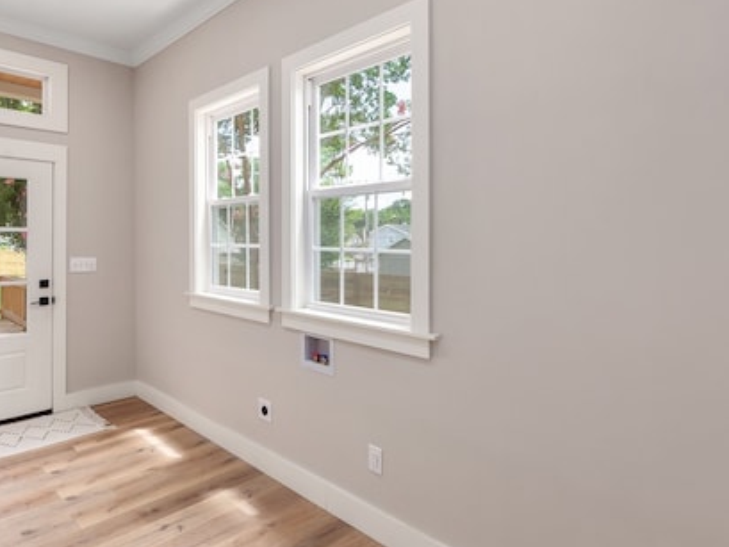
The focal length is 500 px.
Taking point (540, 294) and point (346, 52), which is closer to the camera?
point (540, 294)

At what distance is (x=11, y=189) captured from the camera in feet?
10.5

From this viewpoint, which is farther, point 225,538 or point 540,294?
point 225,538

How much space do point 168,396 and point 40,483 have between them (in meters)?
1.13

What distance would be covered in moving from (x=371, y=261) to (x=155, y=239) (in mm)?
2146

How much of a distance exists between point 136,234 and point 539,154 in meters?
3.32

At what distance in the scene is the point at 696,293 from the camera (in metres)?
1.50

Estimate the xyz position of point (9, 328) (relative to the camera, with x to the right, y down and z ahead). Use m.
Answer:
(-2.57, 0.40, 3.29)

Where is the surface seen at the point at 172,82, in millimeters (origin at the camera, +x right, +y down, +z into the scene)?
(-1430, -1413, 3414)

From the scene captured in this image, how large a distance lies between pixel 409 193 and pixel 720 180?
3.51 ft

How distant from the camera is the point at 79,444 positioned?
3058 millimetres

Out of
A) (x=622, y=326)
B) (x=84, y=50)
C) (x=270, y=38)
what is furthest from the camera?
(x=84, y=50)

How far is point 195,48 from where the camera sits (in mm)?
3183

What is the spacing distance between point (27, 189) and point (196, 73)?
1.52 meters

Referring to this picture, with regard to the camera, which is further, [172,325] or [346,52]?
[172,325]

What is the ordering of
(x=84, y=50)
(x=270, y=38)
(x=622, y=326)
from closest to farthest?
(x=622, y=326), (x=270, y=38), (x=84, y=50)

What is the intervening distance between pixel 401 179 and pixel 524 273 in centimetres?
70

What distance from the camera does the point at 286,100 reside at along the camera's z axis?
253cm

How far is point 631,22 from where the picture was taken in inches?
61.1

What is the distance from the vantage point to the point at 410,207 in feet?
7.01

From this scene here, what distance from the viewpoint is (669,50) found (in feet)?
4.90

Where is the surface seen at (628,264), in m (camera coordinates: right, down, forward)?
(0.77, -0.03, 1.61)

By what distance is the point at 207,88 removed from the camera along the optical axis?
10.1 feet
